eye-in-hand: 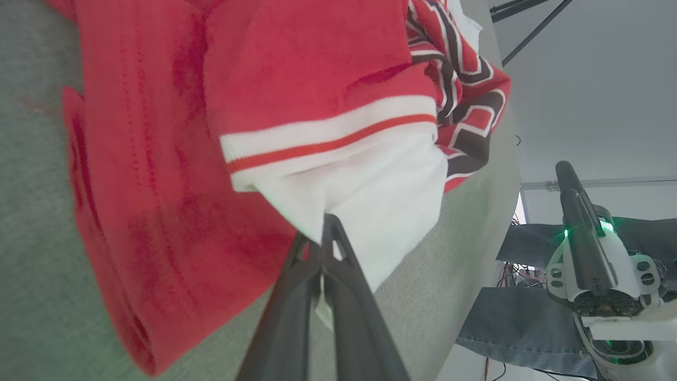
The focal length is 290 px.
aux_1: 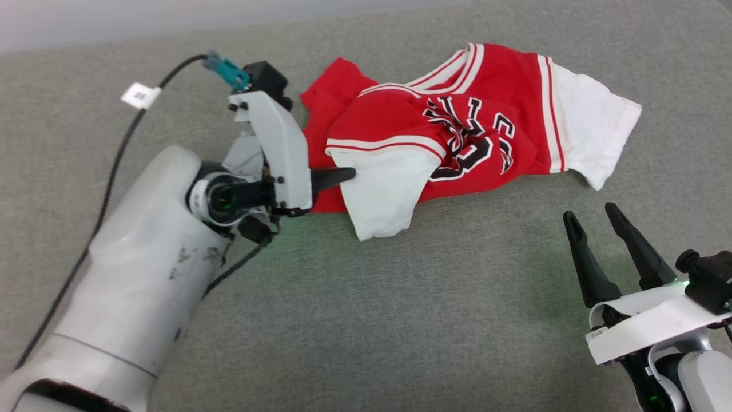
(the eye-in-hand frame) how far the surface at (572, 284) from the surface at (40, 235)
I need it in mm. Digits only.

331

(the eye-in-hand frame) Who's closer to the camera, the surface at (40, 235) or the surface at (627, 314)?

surface at (40, 235)

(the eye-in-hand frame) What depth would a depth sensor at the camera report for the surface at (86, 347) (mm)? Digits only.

95

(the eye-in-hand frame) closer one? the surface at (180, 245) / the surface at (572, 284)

surface at (180, 245)

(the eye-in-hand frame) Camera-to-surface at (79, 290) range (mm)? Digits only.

94

